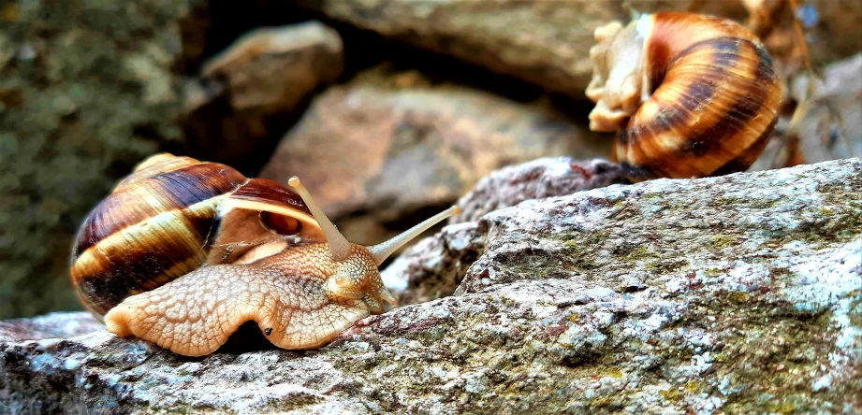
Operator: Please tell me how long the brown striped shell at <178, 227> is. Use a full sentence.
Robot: The object referred to as the brown striped shell at <178, 227> is roughly 3.8 cm long.
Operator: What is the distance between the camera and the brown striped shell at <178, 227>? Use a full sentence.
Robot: The range from the camera to the brown striped shell at <178, 227> is 12.2 cm.
